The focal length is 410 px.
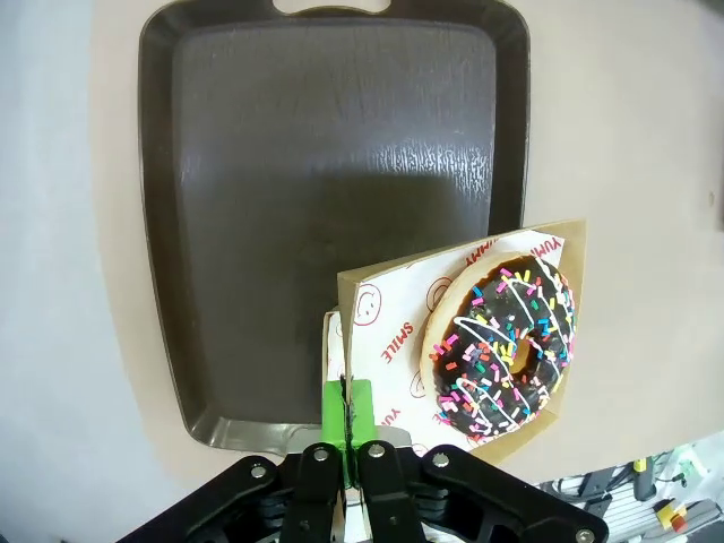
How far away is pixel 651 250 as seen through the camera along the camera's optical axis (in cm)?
32.8

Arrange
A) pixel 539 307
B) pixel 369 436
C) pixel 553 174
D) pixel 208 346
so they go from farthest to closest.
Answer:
pixel 208 346, pixel 553 174, pixel 539 307, pixel 369 436

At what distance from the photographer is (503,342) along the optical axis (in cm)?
16.7

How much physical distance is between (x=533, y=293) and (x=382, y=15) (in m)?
0.23

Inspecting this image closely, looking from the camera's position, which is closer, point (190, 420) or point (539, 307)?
point (539, 307)

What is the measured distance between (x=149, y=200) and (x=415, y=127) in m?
0.21

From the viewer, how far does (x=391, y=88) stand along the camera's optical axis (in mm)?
278

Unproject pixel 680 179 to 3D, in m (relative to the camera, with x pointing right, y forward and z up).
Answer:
(0.309, 0.303, 0.094)

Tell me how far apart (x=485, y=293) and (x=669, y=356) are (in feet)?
1.25

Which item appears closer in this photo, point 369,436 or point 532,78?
point 369,436

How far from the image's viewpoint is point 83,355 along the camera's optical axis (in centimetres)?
54.5

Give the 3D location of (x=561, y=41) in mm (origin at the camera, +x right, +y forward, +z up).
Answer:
(163, 266, 191)

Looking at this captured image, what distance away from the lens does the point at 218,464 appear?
0.40 meters

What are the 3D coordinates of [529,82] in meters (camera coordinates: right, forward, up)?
(0.121, 0.255, 0.140)

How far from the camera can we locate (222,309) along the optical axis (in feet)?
1.09

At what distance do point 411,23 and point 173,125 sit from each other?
0.20 metres

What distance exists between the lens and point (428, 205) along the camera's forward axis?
30.7cm

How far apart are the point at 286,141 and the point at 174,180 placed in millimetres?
95

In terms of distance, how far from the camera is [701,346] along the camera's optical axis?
1.220 feet

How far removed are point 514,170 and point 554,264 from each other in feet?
0.40

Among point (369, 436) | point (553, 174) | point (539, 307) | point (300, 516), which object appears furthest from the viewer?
point (553, 174)

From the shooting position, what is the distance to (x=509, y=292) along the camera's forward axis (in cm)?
16.3
